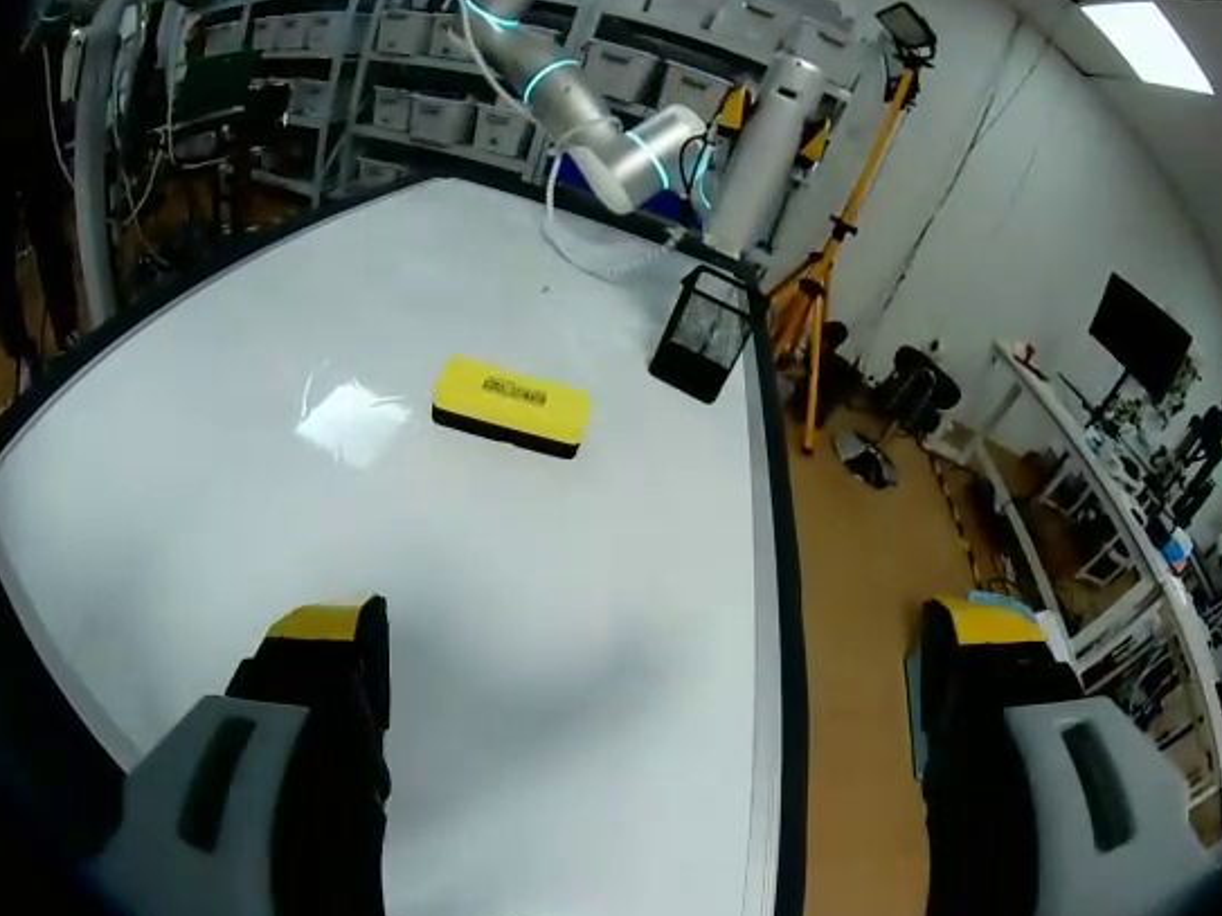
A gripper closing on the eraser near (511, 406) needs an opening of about five centimetres.
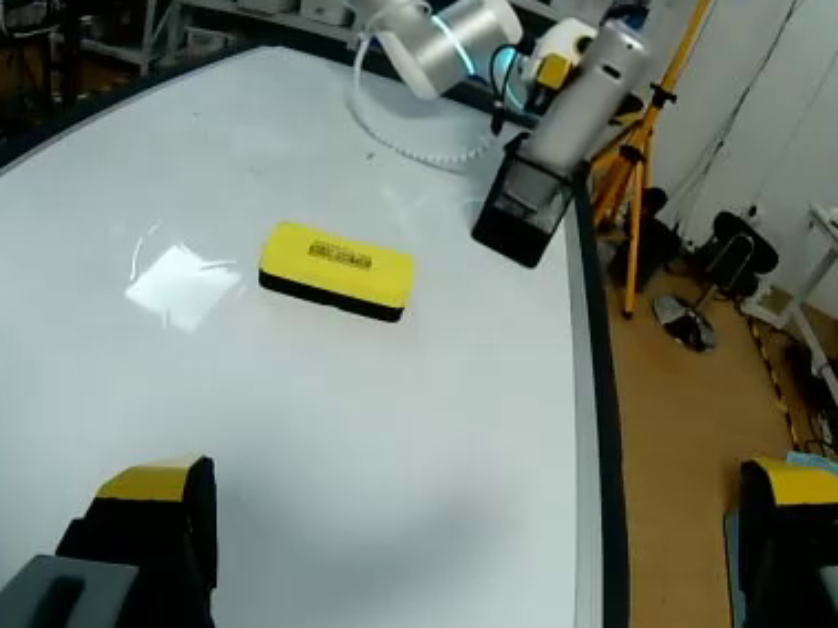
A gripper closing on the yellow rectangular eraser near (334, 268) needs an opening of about five centimetres.
